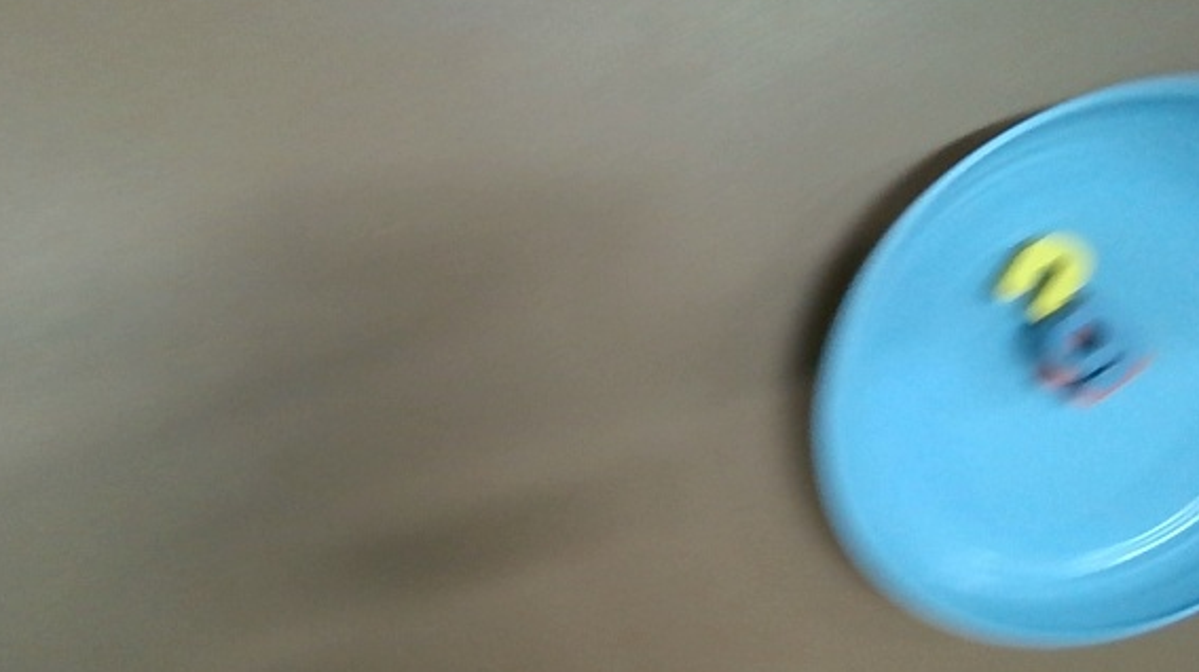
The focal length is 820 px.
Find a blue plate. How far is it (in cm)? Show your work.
Position in the image: (1026, 508)
Edge pixels: (1019, 125), (1019, 643)
Apparent size = 643 - 125 = 518 px
Actual size ≈ 18.7 cm
Distance from the camera = focal length × actual size / apparent size = 820 × 18.7 / 518 = 29.6 cm
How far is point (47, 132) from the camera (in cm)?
26.8
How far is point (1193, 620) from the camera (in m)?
0.334
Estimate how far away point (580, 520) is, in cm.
31.5
